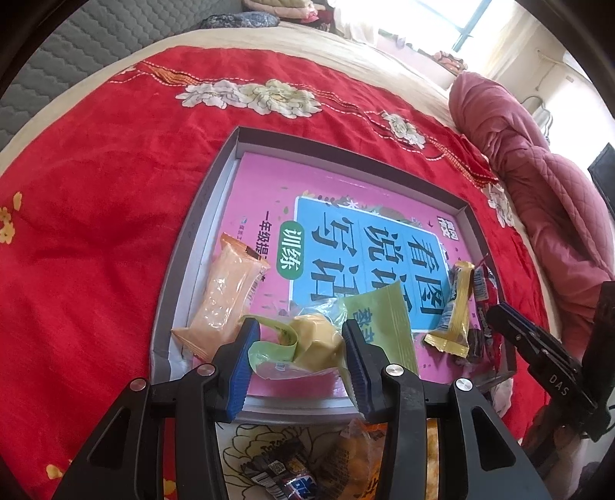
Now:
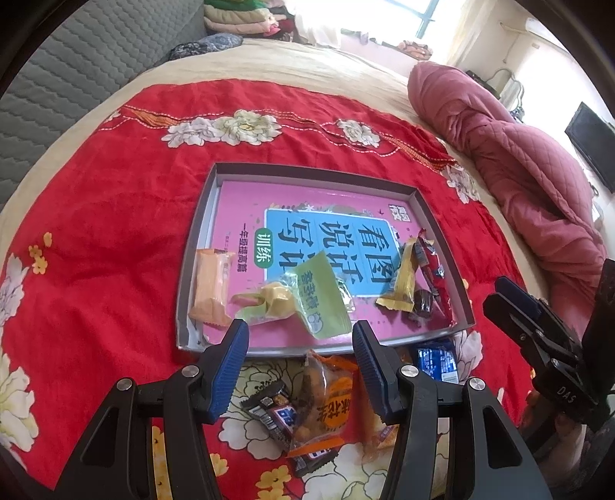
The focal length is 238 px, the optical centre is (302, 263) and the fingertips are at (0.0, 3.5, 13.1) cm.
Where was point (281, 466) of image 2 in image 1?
out of view
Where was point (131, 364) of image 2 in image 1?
[86, 396]
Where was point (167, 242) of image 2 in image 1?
[157, 223]
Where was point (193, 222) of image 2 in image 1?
[196, 198]
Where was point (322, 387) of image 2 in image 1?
[365, 469]
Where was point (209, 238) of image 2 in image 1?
[216, 225]
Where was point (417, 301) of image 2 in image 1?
[470, 343]
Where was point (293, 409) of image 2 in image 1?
[311, 478]
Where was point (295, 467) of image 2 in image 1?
out of view
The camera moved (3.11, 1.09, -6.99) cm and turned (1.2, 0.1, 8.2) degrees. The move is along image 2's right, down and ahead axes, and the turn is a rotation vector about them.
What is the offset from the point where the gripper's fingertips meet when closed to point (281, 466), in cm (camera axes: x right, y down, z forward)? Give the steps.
In image 1: out of view, so can't triangulate
Estimated depth: about 14.0 cm
Right of the camera: about -1.7 cm
Down from the camera: about 16.5 cm
Offset = (right, down, depth) - fingertips = (-1.7, 16.5, 14.0) - (0.0, 3.5, 13.1) = (-1.7, 13.0, 0.9) cm
If I closed now, would that point be between the fingertips? no
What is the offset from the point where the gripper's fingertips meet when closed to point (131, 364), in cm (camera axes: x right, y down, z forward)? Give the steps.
In image 1: (86, 396)
Lens distortion: too large to triangulate
Estimated depth: about 13.8 cm
Right of the camera: about -13.4 cm
Down from the camera: about 7.9 cm
Offset = (right, down, depth) - fingertips = (-13.4, 7.9, 13.8) - (0.0, 3.5, 13.1) = (-13.4, 4.4, 0.7) cm
If I closed now, would that point be between the fingertips? no
